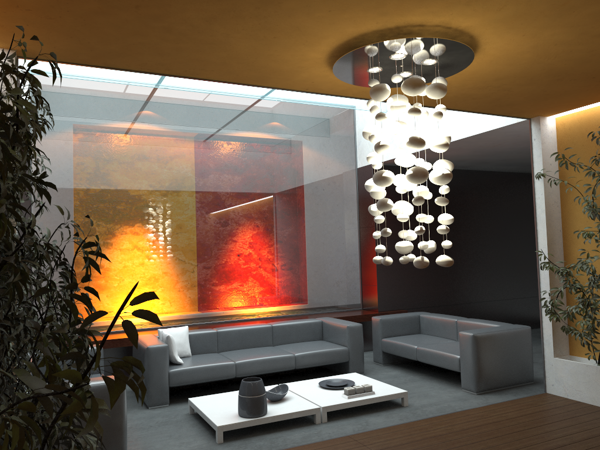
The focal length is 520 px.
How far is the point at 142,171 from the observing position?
24.1ft

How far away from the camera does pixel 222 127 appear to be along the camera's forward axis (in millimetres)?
7902

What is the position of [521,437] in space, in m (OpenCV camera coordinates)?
(1.84, 1.76, 4.31)

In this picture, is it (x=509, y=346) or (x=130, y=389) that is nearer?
(x=509, y=346)

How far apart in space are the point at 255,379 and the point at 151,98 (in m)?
4.51

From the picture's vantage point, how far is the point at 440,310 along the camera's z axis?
8.95m

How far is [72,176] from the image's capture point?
6.93 metres

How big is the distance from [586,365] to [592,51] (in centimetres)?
308

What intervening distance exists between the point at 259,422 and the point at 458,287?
18.3 ft

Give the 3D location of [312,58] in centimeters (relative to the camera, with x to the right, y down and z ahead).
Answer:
(9, -120, 376)

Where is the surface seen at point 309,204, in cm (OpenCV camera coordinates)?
(15, -33, 848)

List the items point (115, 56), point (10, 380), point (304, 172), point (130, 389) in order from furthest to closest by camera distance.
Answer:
point (304, 172)
point (130, 389)
point (115, 56)
point (10, 380)

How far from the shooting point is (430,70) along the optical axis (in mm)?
3875

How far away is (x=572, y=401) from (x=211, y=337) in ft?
13.4

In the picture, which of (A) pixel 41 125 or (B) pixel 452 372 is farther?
(B) pixel 452 372

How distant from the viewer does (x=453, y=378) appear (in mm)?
6358

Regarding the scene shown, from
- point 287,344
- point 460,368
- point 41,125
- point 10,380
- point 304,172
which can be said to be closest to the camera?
point 10,380

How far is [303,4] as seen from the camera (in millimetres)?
2933

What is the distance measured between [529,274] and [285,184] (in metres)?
5.16

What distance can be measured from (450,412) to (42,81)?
20.9ft

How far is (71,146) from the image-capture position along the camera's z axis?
6941 mm

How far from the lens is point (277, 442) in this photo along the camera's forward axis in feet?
14.5
